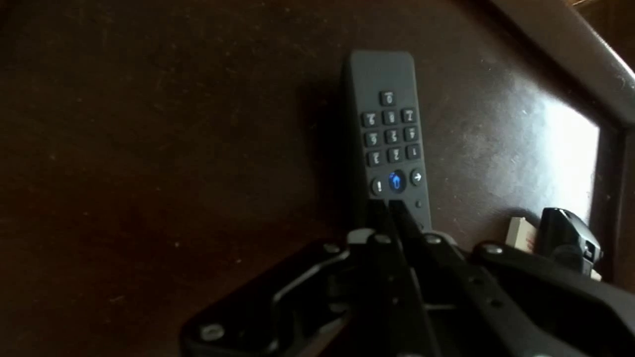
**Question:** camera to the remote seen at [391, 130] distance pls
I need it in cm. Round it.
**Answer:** 18 centimeters

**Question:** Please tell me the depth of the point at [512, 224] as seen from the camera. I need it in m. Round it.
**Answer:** 0.27 meters

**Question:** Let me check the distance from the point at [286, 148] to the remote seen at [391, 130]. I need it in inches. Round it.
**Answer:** 2 inches

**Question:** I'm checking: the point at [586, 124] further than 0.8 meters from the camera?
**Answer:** no

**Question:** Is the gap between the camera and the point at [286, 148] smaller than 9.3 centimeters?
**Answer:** no

